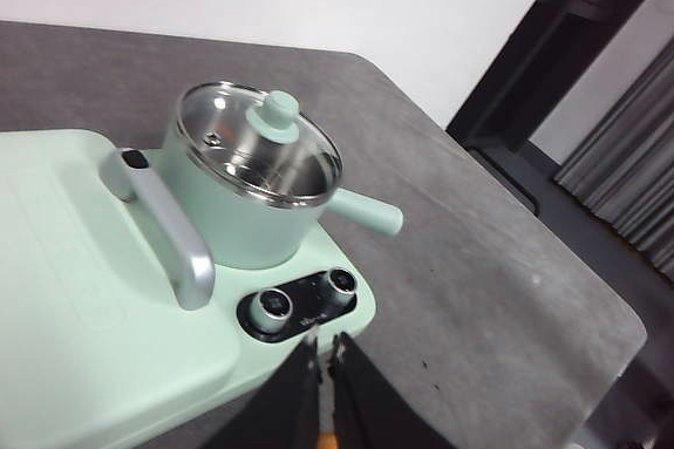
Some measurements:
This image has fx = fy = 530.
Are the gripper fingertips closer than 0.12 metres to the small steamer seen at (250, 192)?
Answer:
No
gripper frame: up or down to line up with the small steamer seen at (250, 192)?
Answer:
Down
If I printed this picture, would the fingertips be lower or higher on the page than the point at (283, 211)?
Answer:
Lower
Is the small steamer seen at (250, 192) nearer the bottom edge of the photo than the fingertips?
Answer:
No
